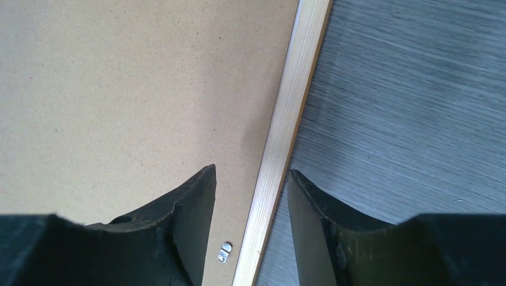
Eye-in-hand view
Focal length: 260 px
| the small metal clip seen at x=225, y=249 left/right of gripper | left |
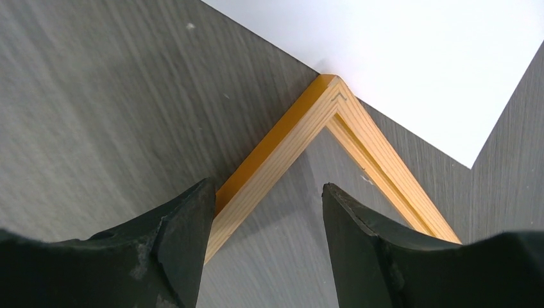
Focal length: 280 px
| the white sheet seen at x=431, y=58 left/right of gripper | right |
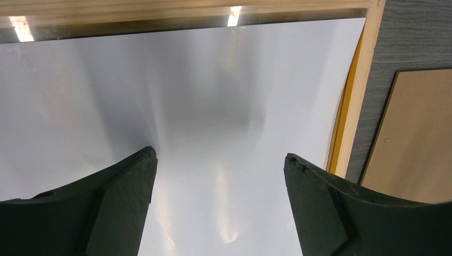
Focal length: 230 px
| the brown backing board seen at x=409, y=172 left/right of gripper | right |
